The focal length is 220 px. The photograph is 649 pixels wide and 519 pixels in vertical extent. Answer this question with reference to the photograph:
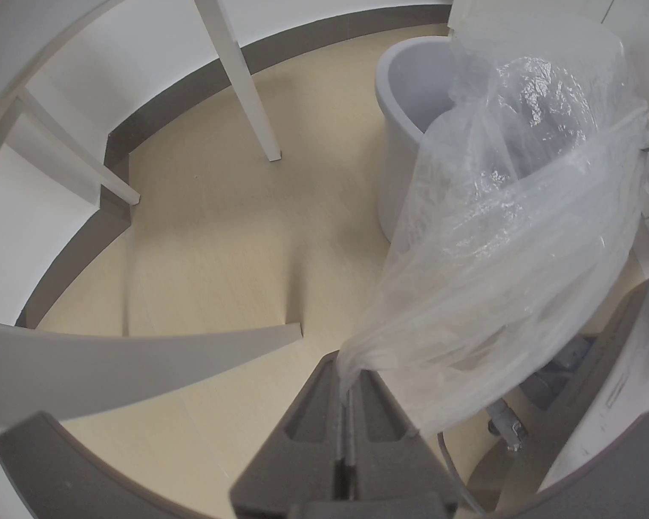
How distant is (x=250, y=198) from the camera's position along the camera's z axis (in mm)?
397

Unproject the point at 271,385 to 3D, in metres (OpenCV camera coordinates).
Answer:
(-0.082, 0.193, 0.312)

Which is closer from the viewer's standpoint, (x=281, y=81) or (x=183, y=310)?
(x=183, y=310)

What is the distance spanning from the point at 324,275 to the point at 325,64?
59.6 centimetres

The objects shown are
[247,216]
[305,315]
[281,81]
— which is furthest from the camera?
[281,81]

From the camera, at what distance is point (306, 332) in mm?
327

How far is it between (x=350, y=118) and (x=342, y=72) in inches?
7.97

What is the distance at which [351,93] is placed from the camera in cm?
45.0

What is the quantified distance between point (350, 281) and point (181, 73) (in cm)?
67.9

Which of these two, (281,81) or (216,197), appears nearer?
(216,197)

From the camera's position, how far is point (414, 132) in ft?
0.398

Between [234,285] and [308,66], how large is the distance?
61.5 cm

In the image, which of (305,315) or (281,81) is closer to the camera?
(305,315)

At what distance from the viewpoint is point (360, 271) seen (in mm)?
341

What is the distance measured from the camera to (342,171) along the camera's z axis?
1.283 ft

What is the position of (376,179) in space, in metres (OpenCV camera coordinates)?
(0.094, -0.145, 0.379)

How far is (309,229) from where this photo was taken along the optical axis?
368mm

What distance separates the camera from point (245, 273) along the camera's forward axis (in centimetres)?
36.1

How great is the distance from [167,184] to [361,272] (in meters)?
0.468

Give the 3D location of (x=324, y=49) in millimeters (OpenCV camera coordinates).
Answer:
(-14, -660, 523)

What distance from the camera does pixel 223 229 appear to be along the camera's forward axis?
38.7 cm

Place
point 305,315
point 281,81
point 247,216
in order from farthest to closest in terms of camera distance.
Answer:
1. point 281,81
2. point 247,216
3. point 305,315

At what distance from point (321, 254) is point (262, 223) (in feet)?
0.394
